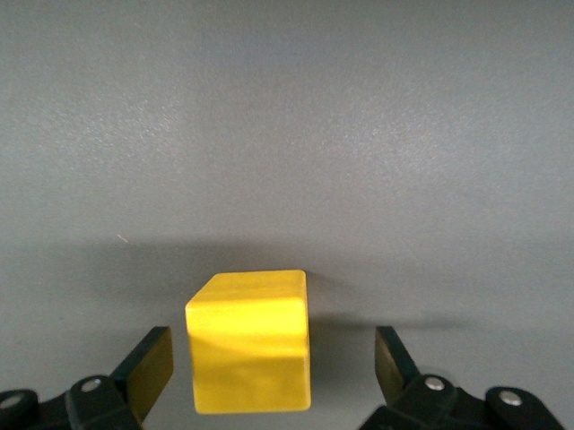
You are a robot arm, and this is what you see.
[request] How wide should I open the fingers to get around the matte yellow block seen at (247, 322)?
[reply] Something like 4.5 centimeters.
